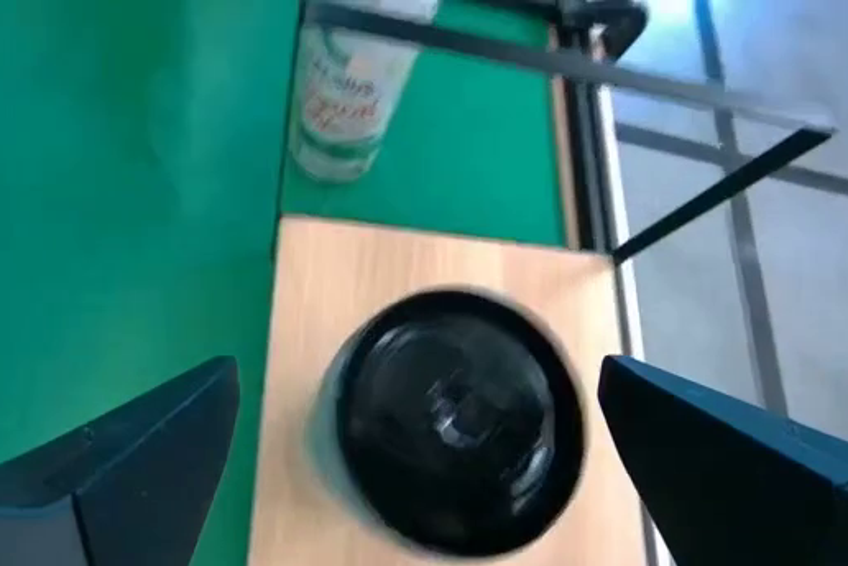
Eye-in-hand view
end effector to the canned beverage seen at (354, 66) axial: 0.164m
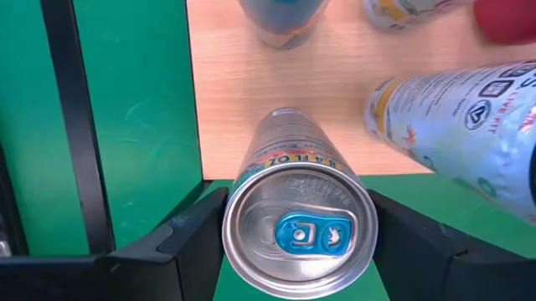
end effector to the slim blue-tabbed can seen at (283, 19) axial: 0.040m
